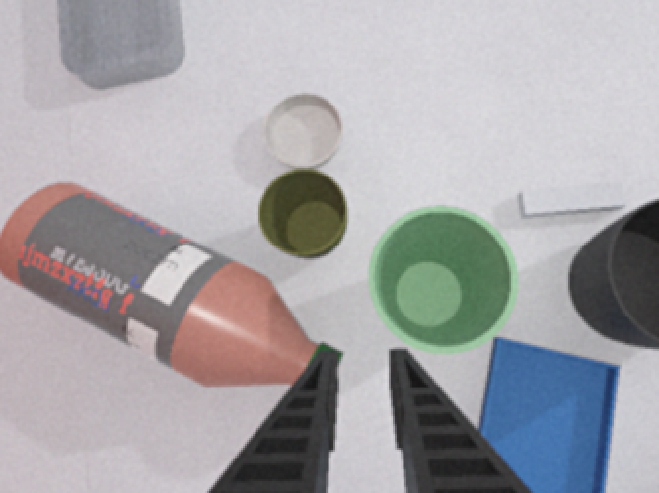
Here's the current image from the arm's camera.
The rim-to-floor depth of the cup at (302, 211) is 4.2 cm.
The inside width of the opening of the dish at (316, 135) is 5.0 cm.
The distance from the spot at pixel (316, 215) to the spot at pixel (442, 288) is 9.0 cm.
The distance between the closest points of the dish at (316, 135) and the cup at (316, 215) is 1.9 cm.
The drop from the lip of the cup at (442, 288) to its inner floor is 8.0 cm.
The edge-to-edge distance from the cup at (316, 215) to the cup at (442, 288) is 2.5 cm.
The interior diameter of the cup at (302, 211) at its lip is 4.6 cm.
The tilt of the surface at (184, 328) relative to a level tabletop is 12 deg.
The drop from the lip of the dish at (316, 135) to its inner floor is 1.2 cm.
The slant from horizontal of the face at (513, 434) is 0 deg.
